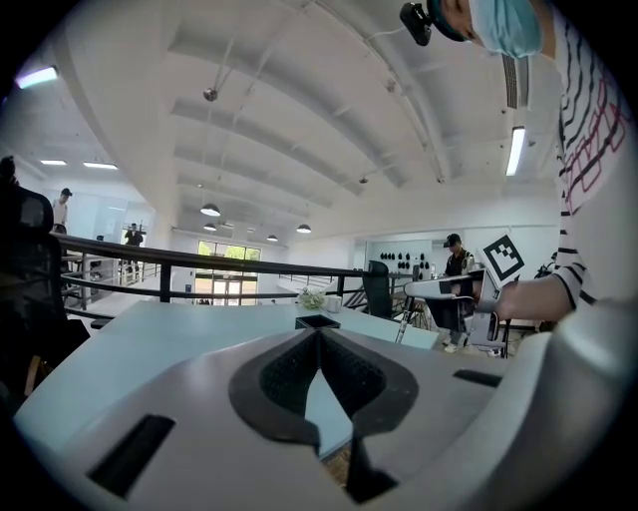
Input: Is it the case that the holder at (317,321) lies farther from the camera than pixel (312,236)? Answer in JSON.
Output: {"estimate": false}
Input: Is it the case that pixel (425,197) lies farther from the camera than pixel (364,226)? Answer in JSON.
Output: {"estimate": false}
Input: Is it the case that pixel (313,246) lies farther from the camera than pixel (411,243)? Answer in JSON.
Output: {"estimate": true}
Input: Is it the case that pixel (183,223) lies farther from the camera than pixel (415,338)? Answer in JSON.
Output: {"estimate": true}
